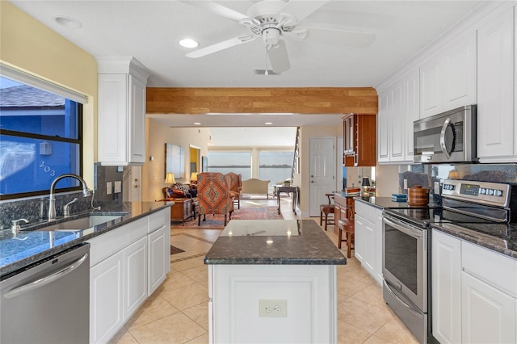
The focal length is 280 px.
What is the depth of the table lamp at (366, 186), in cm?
459.0
